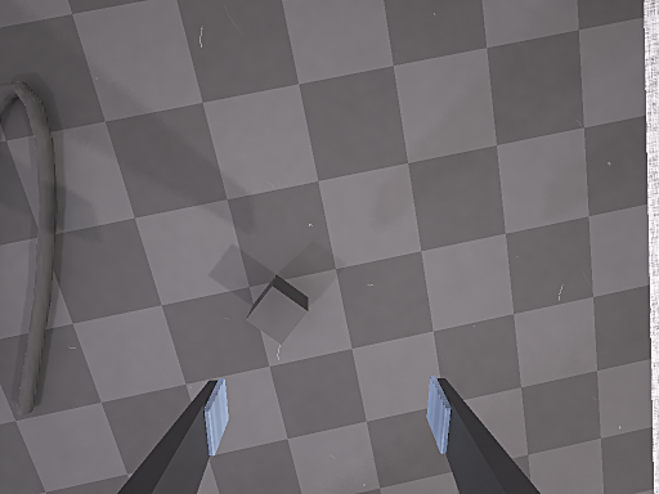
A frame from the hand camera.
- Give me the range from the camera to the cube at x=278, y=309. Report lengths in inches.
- 6 inches.
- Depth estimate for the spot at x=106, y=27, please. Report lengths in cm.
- 16 centimeters.
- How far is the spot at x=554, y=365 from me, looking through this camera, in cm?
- 20 centimeters.
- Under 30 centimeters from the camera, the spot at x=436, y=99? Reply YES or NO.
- YES.
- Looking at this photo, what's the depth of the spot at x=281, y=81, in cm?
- 17 centimeters.
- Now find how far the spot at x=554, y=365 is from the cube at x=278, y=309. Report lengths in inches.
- 7 inches.
